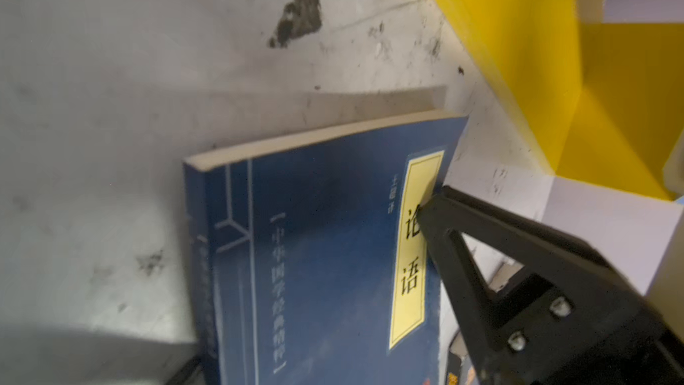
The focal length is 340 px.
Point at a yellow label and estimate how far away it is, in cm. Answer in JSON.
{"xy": [425, 165], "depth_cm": 14.8}
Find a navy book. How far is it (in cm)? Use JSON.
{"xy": [314, 276], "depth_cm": 11.0}
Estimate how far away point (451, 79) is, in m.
0.17
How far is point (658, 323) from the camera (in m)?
0.11
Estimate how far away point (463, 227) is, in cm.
14.8
